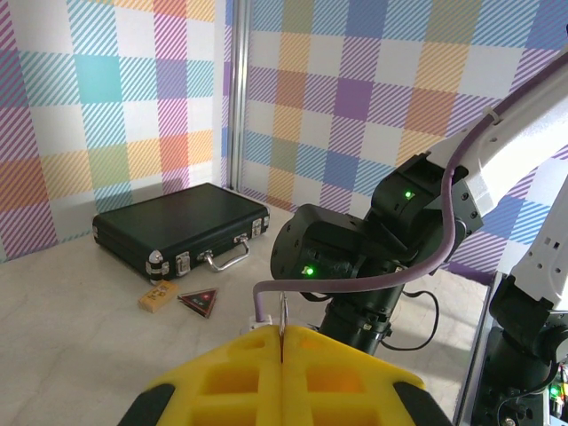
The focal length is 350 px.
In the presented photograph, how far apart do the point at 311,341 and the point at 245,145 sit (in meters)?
0.999

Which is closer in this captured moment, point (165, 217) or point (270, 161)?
point (165, 217)

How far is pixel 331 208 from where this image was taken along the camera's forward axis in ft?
3.080

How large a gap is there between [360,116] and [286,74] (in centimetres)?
23.2

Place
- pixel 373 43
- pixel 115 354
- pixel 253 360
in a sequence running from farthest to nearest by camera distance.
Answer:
pixel 373 43, pixel 115 354, pixel 253 360

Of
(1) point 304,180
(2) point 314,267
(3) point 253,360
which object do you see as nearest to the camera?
(3) point 253,360

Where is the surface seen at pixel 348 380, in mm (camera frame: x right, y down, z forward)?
(15, 35, 73)

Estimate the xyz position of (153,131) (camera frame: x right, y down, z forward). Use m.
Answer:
(-0.295, -0.193, 0.813)

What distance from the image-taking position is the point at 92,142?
0.704 m

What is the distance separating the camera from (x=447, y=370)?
478 mm

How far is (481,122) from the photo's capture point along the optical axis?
0.294m

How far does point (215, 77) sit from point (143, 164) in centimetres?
30.5

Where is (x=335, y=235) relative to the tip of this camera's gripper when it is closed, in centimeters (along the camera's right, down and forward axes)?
(4.5, -1.8, 18.7)

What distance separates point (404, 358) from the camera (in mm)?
491

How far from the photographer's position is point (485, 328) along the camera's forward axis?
55.6 centimetres

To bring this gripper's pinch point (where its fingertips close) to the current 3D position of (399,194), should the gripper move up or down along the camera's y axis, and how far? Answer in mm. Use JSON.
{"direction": "up", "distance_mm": 52}

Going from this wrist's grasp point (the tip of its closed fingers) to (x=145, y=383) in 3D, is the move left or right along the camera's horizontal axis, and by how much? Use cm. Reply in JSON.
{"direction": "left", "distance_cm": 16.1}

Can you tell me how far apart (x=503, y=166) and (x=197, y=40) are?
0.773 meters

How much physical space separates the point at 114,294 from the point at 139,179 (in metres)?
0.349

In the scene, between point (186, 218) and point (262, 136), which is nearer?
point (186, 218)

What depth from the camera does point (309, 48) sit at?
84.2 cm

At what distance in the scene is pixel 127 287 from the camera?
1.873ft

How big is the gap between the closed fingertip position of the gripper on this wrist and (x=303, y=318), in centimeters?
47.6

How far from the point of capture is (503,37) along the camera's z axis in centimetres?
62.2

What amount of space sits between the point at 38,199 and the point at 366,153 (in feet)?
2.293

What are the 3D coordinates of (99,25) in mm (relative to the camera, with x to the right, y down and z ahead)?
(-336, -355, 647)
